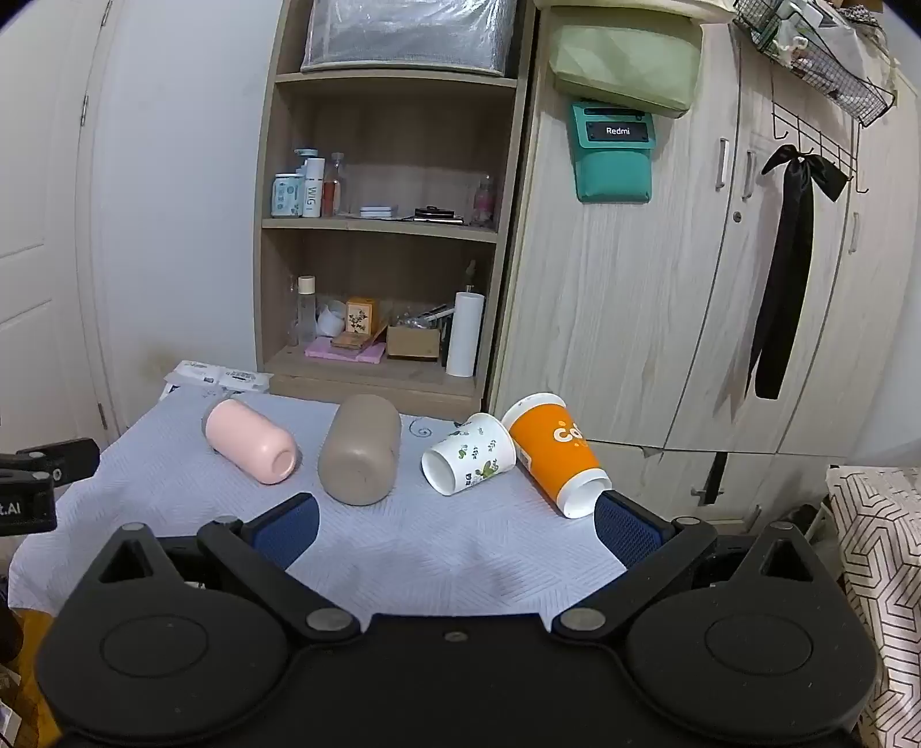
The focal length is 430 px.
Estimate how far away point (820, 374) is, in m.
0.763
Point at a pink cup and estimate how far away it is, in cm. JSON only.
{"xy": [250, 440], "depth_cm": 38.4}
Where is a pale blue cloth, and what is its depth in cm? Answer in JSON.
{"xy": [437, 552], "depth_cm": 35.6}
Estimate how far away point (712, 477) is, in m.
0.869
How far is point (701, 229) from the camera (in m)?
0.633
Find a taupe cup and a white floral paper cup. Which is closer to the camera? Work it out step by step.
Taupe cup: at (360, 452), depth ≈ 36.9 cm
White floral paper cup: at (469, 454), depth ≈ 41.7 cm
Comparison: 36.9 < 41.7
Answer: taupe cup
